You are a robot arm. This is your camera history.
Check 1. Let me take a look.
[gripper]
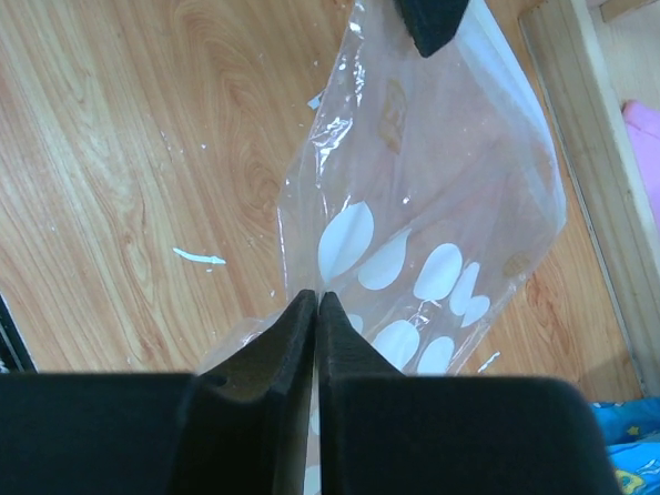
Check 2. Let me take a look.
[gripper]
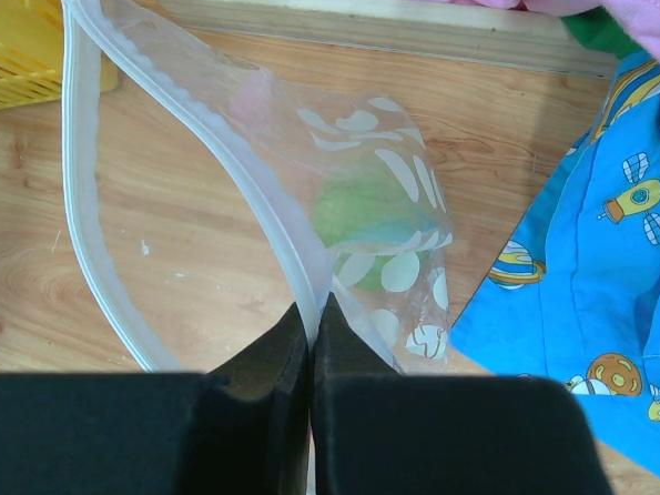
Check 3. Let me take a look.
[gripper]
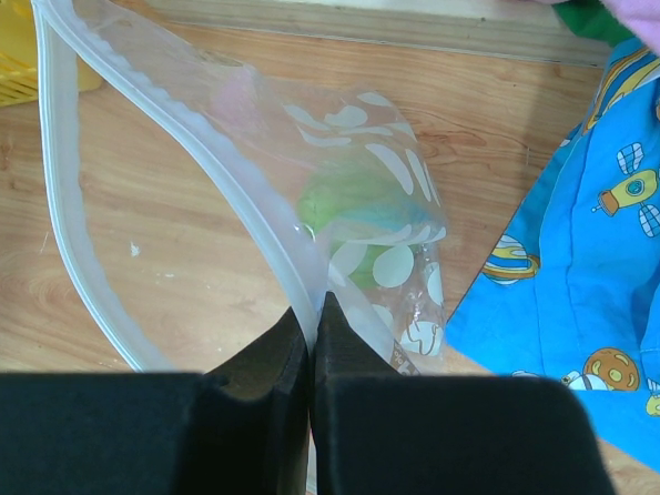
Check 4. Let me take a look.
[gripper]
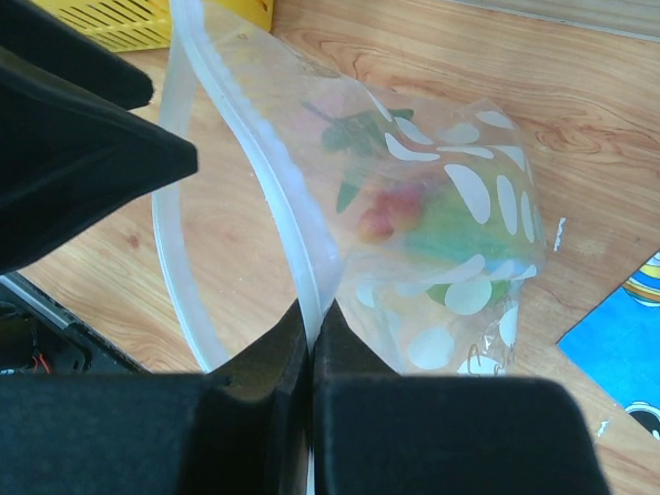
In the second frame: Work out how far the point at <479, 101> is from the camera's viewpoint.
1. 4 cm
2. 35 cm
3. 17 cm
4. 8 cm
2
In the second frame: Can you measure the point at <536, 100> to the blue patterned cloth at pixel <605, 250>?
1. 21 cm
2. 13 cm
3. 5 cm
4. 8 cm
2
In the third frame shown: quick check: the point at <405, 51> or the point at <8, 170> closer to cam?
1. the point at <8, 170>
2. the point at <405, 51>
2
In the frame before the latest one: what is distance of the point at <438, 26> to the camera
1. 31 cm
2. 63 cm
1
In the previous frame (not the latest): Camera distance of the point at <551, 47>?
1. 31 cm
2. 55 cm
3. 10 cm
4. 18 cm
1
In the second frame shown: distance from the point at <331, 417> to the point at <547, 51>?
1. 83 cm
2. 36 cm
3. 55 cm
2
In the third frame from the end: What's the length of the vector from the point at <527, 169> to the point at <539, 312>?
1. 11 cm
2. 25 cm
1
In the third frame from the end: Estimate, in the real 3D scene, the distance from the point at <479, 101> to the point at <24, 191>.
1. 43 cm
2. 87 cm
1
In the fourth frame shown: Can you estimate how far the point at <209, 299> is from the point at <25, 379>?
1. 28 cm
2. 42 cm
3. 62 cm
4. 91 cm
2
